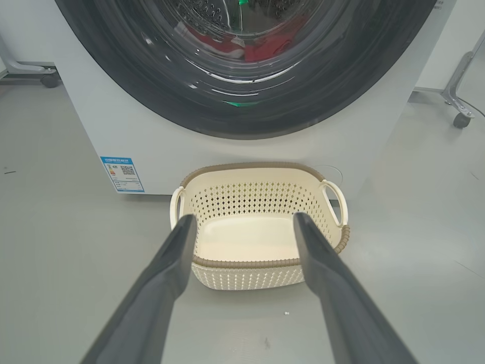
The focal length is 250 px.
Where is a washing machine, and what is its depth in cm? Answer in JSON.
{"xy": [210, 82], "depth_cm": 36.3}
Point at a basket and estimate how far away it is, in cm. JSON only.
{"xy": [244, 197], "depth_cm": 51.8}
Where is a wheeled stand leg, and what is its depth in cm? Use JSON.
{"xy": [462, 119], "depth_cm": 85.4}
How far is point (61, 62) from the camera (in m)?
0.349
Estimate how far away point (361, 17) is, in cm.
30.2
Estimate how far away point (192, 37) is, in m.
0.361
